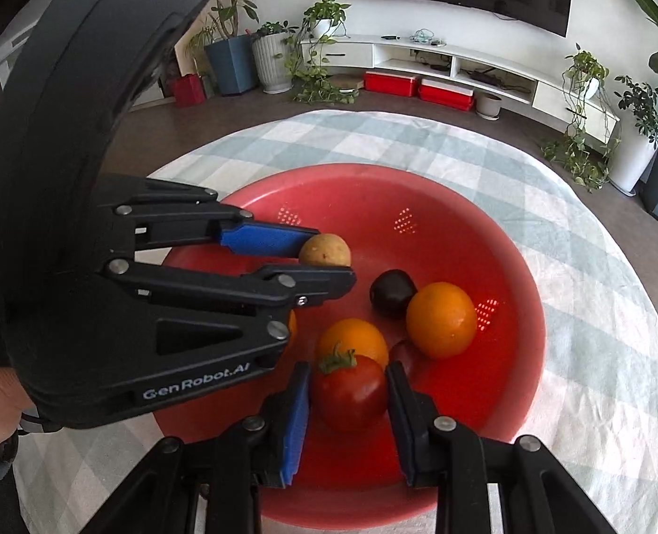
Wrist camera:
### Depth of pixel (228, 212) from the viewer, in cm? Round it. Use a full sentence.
The z-distance from the camera to pixel (228, 212) is 14cm.

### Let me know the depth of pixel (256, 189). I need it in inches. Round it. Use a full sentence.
Relative to the camera, pixel (256, 189) sits at a depth of 7in.

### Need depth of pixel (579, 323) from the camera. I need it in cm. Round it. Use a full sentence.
Seen from the camera, pixel (579, 323) lies at a depth of 15cm.

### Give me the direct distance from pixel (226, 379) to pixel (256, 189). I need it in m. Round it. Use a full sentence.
A straight line from pixel (226, 379) to pixel (256, 189) would be 0.13m long.

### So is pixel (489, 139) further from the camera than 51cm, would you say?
nope

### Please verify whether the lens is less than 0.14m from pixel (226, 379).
yep

